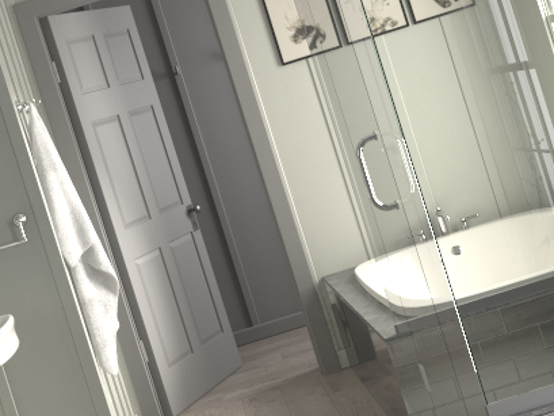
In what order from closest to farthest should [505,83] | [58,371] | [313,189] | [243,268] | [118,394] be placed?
[505,83] → [58,371] → [118,394] → [313,189] → [243,268]

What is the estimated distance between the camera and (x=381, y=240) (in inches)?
158

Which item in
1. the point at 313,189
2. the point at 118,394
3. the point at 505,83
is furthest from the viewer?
the point at 313,189

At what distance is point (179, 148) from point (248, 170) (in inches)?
17.2

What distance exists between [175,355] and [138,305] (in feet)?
1.22

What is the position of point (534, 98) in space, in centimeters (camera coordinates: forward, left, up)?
(309, -64, 28)

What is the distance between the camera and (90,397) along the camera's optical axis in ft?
16.1

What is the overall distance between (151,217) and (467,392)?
317cm

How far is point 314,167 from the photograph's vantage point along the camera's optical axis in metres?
5.95

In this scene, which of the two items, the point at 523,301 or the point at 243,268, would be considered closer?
the point at 523,301

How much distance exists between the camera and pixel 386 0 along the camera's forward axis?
304 centimetres

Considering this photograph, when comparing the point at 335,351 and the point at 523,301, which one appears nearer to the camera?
the point at 523,301

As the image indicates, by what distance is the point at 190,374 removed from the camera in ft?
20.5

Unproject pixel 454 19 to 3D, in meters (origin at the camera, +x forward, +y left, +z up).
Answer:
(3.06, -0.44, 0.48)

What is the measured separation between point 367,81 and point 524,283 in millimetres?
677

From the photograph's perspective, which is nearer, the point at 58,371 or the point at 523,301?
the point at 523,301

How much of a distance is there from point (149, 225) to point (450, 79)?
3359 millimetres

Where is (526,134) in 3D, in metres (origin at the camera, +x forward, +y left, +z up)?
(3.10, -0.62, 0.19)

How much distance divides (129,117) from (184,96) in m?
0.92

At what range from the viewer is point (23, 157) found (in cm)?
480

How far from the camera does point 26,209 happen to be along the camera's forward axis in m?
4.83

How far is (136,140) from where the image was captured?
20.6 feet

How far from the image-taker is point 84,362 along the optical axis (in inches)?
192
